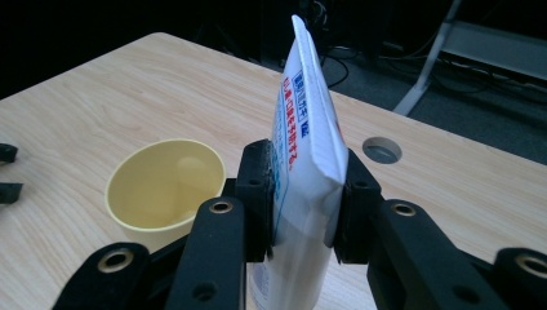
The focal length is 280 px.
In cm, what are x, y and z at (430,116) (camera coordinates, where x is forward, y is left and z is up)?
(140.6, -79.3, 19.1)

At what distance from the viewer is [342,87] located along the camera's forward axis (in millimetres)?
1592

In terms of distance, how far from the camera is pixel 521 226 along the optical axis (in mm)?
284

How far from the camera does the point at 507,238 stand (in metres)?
0.275

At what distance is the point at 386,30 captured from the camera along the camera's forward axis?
134.1cm

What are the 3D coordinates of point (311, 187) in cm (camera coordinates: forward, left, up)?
(6.9, -1.0, -0.8)

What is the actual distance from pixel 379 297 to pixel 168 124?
38.7cm

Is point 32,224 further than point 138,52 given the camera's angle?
No

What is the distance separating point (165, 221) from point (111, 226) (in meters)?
0.070

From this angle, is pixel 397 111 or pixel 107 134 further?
pixel 397 111

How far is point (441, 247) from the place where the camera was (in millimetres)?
58

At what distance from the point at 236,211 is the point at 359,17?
1.770m

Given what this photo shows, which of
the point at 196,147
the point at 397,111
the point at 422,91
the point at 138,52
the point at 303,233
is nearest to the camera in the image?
the point at 303,233

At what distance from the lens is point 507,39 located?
3.930 ft

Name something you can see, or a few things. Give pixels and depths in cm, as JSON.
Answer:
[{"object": "white tube", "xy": [307, 149], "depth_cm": 7.2}]

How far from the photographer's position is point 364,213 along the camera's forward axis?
77 millimetres

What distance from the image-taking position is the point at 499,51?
1.236 m

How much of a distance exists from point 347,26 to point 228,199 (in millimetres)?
1939
